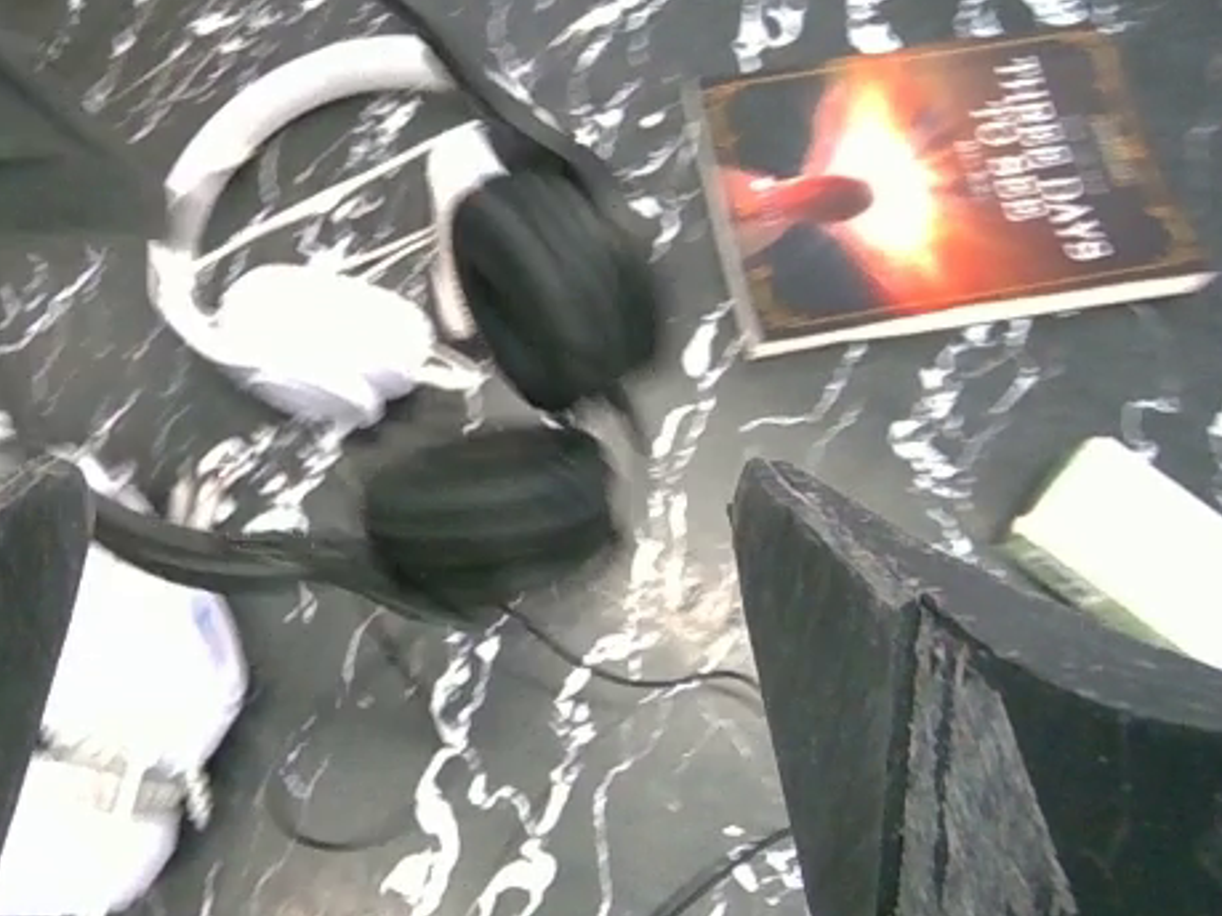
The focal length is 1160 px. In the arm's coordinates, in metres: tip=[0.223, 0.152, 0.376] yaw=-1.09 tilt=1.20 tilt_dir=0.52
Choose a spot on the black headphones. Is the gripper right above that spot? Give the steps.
Black headphones: at (491, 520)
Spot straight below the gripper: (477, 602)
Gap right in the picture ≈ 0.004 m
Gap up in the picture ≈ 0.018 m
Picture right, in the arm's axes = (cos(yaw), sin(yaw)) = (cos(-1.09), sin(-1.09)) = (0.462, -0.887)
Picture up, in the arm's axes = (-sin(yaw), cos(yaw)) = (0.887, 0.462)
Move = gap right × picture right + gap up × picture up = 0.004 × (0.462, -0.887) + 0.018 × (0.887, 0.462) = (0.018, 0.005) m
Target = tip + move = (0.223, 0.152) + (0.018, 0.005) = (0.241, 0.157) m
Distance to move = √(0.018² + 0.005²) = 0.019 m
Lined up (within 0.02 m)? 0.019 < 0.02, so yes
